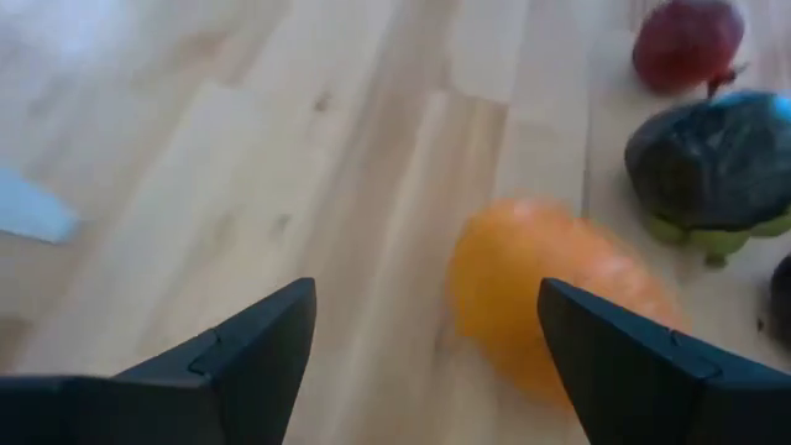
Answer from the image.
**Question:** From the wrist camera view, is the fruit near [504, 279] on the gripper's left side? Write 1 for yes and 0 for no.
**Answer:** 0

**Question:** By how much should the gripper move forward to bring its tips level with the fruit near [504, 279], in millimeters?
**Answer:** ~33 mm

